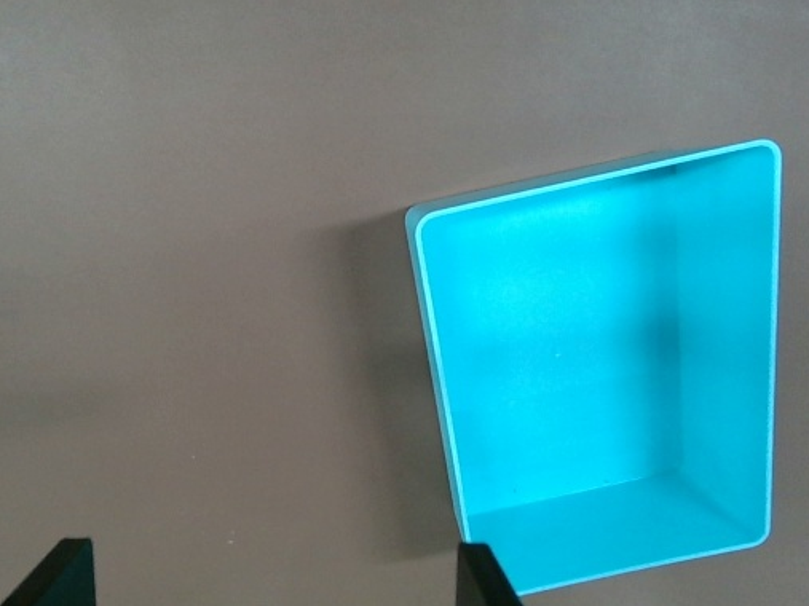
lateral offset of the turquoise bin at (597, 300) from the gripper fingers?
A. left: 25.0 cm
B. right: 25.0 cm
B.
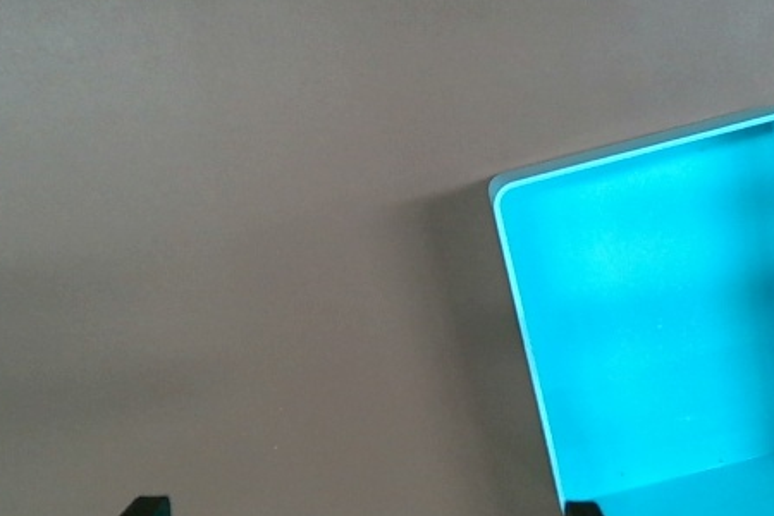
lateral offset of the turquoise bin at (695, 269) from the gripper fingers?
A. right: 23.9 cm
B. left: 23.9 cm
A.
